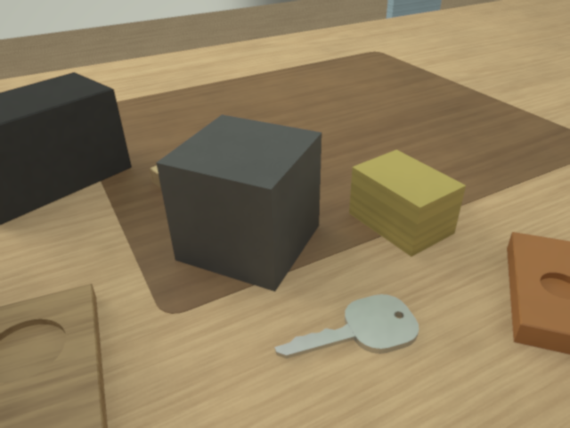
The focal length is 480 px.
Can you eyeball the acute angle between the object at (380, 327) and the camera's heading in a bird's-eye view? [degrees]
73 degrees.

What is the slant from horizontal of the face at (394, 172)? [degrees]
0 degrees.

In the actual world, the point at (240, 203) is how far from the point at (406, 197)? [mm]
79 mm.

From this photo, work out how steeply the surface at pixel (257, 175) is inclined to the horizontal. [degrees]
0 degrees.

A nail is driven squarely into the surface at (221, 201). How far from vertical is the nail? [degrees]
90 degrees.

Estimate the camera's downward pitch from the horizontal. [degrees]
35 degrees.

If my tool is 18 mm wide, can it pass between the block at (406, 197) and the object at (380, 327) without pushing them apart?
Yes.

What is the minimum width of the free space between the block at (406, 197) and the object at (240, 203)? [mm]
20 mm.

